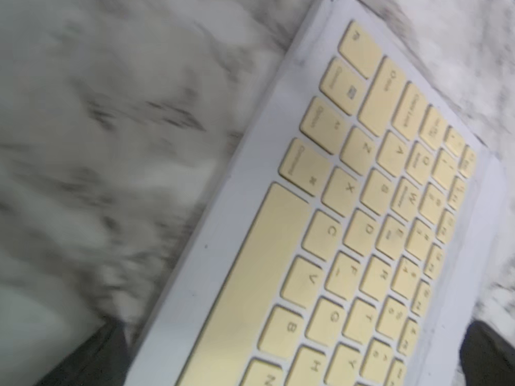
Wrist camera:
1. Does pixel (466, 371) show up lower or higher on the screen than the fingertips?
Lower.
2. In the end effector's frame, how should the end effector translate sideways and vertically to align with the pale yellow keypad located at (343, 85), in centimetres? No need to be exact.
2 cm right; 5 cm up.
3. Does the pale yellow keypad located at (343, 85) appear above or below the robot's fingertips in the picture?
Above.
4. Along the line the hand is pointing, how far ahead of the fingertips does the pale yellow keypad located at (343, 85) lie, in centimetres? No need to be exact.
5 cm.
